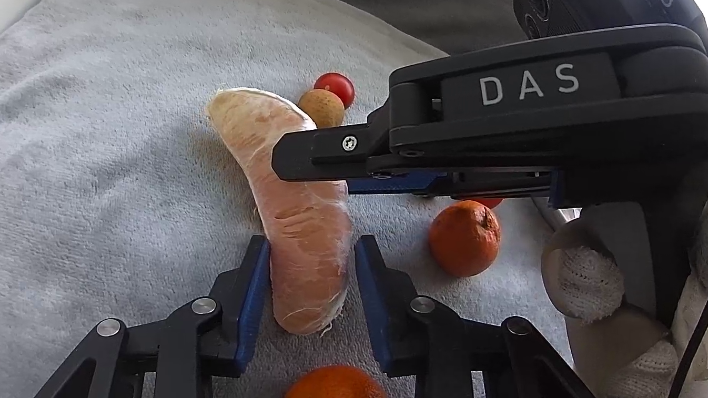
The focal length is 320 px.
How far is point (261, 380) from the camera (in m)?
0.10
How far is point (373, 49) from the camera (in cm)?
25.9
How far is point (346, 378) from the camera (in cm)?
8.8
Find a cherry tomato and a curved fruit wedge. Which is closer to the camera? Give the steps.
Cherry tomato: pixel (335, 83), depth ≈ 18.8 cm
Curved fruit wedge: pixel (306, 221), depth ≈ 11.9 cm
Comparison: 11.9 < 18.8
Closer: curved fruit wedge
